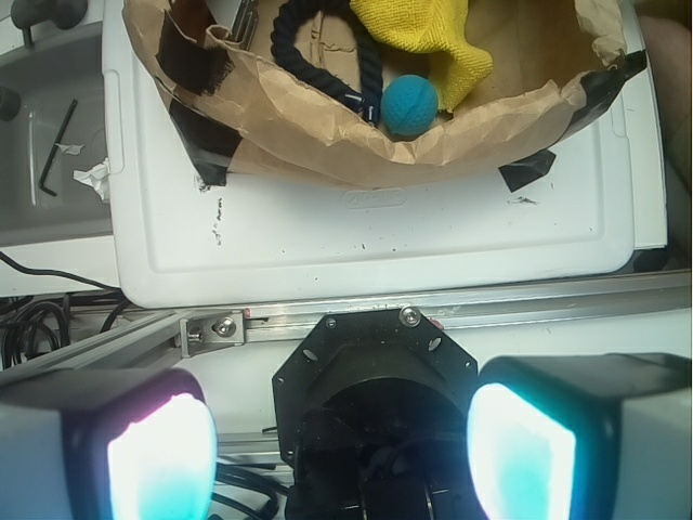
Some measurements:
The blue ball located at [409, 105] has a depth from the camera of 9.1 in.
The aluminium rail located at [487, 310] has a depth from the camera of 10.8 in.
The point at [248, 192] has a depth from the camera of 10.9 in.
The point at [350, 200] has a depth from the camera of 10.8 in.
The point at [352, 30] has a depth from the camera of 10.1 in.
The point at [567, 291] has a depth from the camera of 10.7 in.
